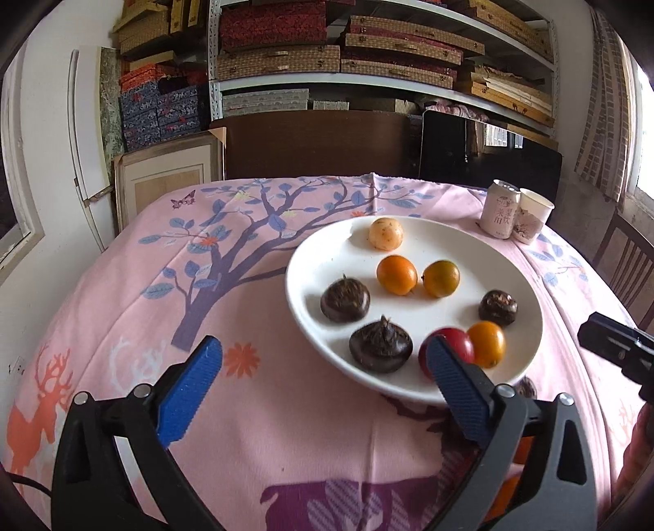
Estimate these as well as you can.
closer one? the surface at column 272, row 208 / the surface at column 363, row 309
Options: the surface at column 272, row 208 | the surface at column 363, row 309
the surface at column 363, row 309
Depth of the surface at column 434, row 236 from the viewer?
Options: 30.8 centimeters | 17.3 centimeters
30.8 centimeters
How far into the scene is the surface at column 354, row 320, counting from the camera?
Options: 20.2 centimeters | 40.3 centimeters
20.2 centimeters
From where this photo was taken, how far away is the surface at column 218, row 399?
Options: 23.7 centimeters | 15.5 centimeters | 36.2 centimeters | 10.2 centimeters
15.5 centimeters
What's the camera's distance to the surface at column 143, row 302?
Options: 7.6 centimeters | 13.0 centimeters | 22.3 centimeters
22.3 centimeters
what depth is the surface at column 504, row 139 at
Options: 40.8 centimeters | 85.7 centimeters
85.7 centimeters
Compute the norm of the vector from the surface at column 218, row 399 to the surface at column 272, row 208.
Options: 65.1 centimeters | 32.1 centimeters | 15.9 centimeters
32.1 centimeters
